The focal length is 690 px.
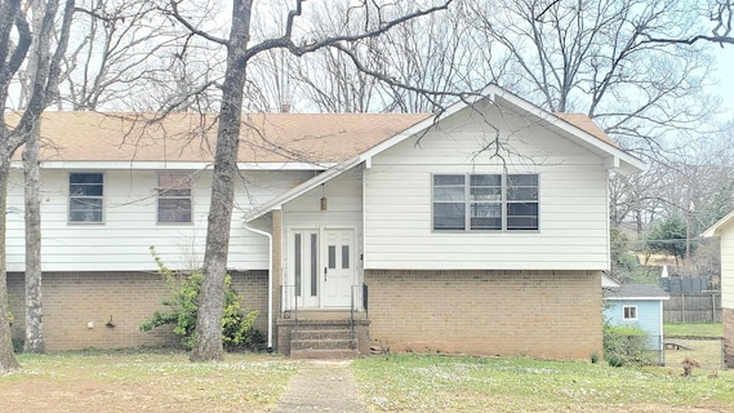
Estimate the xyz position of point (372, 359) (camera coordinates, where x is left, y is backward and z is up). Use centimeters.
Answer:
(-11, -1446, -320)

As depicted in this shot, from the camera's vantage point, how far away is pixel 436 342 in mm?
16220

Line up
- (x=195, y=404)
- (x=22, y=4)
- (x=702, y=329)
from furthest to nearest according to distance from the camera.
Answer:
(x=702, y=329), (x=22, y=4), (x=195, y=404)

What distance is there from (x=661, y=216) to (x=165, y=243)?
44.2 metres

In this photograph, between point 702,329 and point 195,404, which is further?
point 702,329

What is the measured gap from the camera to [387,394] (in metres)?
8.46

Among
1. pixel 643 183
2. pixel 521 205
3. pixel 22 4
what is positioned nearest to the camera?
pixel 22 4

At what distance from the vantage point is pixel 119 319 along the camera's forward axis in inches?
664

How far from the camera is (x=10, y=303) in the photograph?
16690 millimetres

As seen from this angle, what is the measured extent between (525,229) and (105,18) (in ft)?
32.6

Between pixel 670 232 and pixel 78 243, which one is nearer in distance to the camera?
pixel 78 243

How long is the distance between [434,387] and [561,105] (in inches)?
958

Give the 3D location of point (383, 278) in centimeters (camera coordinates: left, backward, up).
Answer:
(-39, -1625, -168)

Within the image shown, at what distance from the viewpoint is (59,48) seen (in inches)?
436

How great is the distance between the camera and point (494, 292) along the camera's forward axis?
645 inches

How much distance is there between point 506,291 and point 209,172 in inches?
303

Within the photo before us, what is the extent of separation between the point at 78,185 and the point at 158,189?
7.44 ft

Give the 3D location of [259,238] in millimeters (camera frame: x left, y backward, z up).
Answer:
(2631, -16977, -776)

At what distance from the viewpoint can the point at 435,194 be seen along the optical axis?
16115 mm

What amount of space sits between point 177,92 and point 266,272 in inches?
208

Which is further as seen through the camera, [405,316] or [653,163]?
[653,163]

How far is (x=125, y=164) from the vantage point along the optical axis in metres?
16.3

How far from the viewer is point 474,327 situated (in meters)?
16.3
